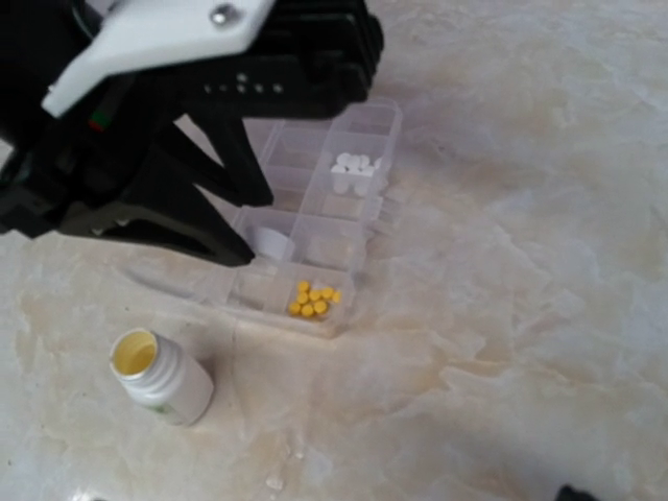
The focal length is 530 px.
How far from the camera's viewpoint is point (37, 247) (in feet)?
0.999

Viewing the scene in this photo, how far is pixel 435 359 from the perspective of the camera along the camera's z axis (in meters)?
0.217

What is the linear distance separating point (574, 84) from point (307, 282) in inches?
7.19

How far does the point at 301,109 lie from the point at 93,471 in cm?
19.6

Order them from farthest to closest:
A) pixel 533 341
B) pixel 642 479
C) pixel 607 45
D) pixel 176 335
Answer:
pixel 607 45
pixel 176 335
pixel 533 341
pixel 642 479

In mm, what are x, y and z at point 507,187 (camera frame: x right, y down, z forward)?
(86, -31, 249)

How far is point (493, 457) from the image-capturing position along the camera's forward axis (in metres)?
0.192

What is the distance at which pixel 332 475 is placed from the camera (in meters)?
0.203

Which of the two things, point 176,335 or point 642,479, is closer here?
point 642,479

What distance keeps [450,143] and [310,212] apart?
3.19 inches

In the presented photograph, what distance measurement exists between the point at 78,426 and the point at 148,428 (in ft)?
0.132

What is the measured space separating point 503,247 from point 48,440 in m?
0.238

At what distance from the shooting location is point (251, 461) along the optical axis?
0.213 metres

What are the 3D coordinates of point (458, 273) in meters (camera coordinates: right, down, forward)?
(0.058, 0.010, 0.234)

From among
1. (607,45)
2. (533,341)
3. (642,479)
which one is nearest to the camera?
(642,479)

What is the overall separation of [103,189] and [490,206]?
6.75 inches

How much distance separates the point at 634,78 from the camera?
265 mm

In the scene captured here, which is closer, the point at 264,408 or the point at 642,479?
the point at 642,479

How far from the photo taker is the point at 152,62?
0.417 feet

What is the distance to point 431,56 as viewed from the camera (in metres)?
0.305

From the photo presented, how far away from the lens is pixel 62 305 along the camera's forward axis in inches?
10.92

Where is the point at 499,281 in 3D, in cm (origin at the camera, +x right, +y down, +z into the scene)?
(7.5, 1.3, 22.7)

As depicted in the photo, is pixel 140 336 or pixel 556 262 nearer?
pixel 140 336
